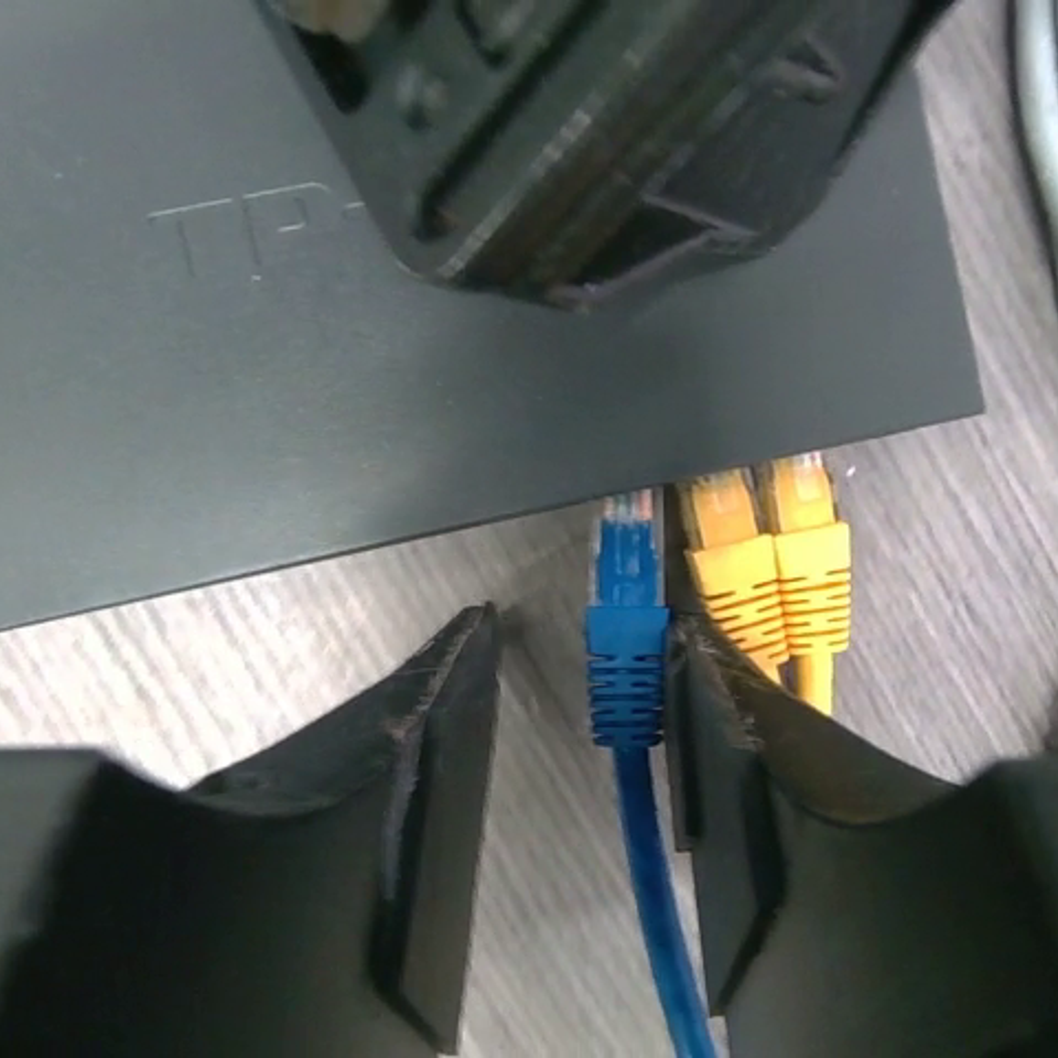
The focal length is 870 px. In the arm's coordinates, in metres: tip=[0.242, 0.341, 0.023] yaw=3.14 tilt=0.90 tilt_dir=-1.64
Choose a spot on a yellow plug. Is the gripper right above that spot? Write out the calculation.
Yellow plug: pixel (730, 556)
Where the gripper would land: (582, 632)
Gap right in the image ≈ 0.024 m
Gap up in the image ≈ 0.013 m
Image right, in the arm's axes = (cos(yaw), sin(yaw)) = (cos(3.14), sin(3.14)) = (-1.000, 0.002)
Image up, in the arm's axes = (-sin(yaw), cos(yaw)) = (-0.002, -1.000)
Move = gap right × image right + gap up × image up = 0.024 × (-1.000, 0.002) + 0.013 × (-0.002, -1.000) = (-0.024, -0.013) m
Goal = tip + move = (0.242, 0.341) + (-0.024, -0.013) = (0.218, 0.328) m
Distance to move = √((-0.024)² + (-0.013)²) = 0.027 m
Lined up (within 0.02 m)? 0.027 ≥ 0.02, so no
